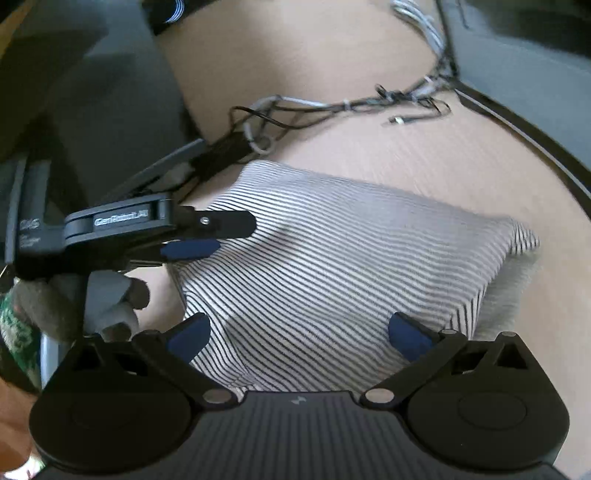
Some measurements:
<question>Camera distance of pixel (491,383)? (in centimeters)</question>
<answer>About 5.3 cm</answer>
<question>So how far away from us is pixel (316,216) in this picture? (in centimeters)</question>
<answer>About 21.0 cm</answer>
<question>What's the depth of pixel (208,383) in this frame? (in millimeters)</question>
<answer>About 61 mm</answer>
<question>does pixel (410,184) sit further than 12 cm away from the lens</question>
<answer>Yes</answer>
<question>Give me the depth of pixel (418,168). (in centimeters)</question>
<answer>About 26.7 cm</answer>
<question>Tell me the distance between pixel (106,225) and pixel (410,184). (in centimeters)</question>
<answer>About 25.6 cm</answer>
